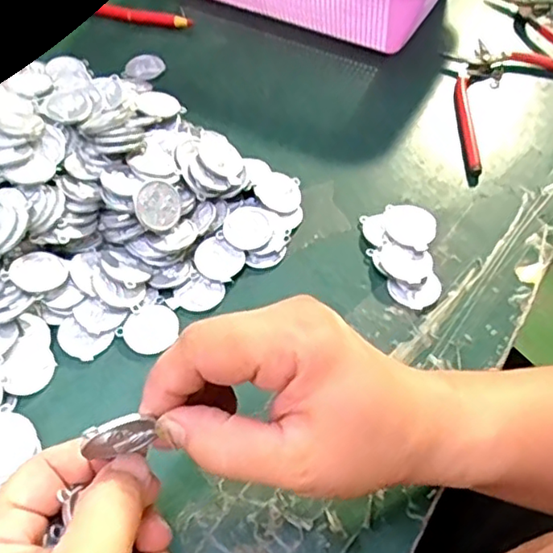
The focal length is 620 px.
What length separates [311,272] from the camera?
1.202 feet

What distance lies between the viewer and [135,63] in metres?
0.478

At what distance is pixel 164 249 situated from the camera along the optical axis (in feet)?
1.166

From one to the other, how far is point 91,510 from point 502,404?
6.22 inches

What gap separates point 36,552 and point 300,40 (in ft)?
1.408

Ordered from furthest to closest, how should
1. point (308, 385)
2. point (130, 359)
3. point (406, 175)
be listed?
point (406, 175)
point (130, 359)
point (308, 385)

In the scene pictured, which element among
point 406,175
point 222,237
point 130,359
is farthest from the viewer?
point 406,175

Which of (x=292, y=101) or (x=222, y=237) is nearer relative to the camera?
(x=222, y=237)

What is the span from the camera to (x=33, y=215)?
339 millimetres

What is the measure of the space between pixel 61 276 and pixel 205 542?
0.159 meters

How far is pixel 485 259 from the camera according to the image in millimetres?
374

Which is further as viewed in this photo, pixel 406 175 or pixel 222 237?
pixel 406 175

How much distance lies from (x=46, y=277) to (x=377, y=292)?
185 millimetres

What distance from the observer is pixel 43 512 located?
0.726 feet

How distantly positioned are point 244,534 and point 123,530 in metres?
0.087

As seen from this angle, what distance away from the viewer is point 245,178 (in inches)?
15.30

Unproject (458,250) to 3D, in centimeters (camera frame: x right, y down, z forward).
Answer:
(11.1, -1.6, 37.8)

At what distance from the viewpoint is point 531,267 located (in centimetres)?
37.3

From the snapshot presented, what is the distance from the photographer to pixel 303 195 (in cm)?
40.2

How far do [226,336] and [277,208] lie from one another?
18.7cm

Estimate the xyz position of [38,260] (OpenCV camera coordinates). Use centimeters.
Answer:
(-13.2, -0.9, 33.9)

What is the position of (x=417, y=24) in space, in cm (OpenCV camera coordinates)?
(10.7, -19.1, 47.0)

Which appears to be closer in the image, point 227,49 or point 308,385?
point 308,385
